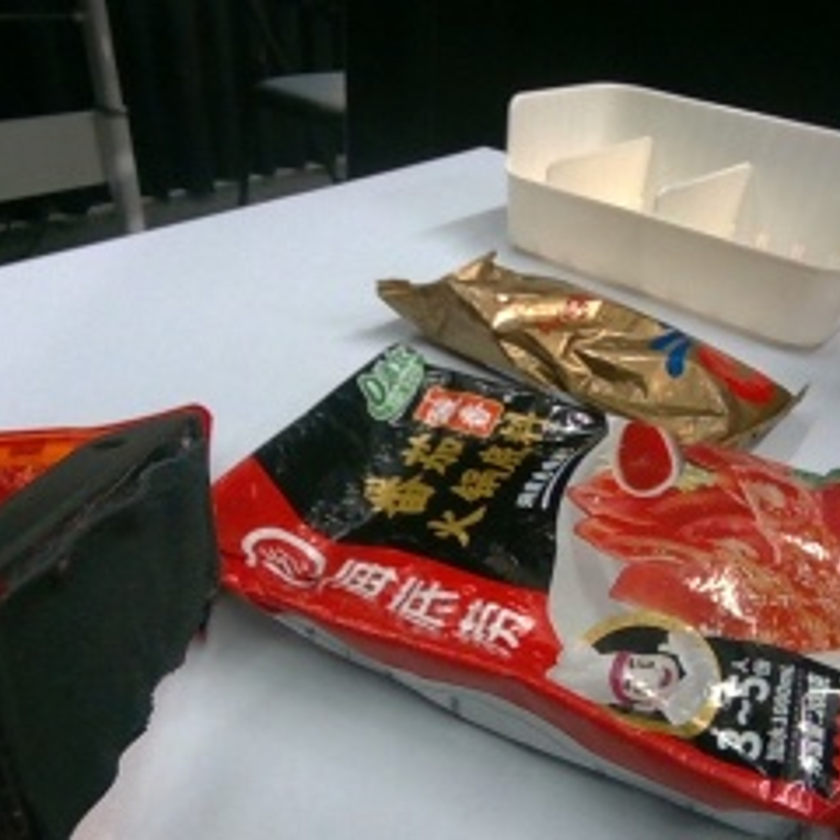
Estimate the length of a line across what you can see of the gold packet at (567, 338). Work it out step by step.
Actual size ≈ 17.0 cm
Opposite edges: (428, 283), (775, 422)
Size in pixels = √((775 - 428)² + (422 - 283)²) = 374 px
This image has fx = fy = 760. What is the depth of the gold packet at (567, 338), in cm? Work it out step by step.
Depth = focal length · actual size / size in pixels = 760 · 17.0 / 374 = 34.5 cm
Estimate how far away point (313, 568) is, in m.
0.224
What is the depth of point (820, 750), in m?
0.166
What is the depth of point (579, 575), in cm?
21.5
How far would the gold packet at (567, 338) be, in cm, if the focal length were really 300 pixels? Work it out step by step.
Depth = focal length · actual size / size in pixels = 300 · 17.0 / 374 = 13.6 cm
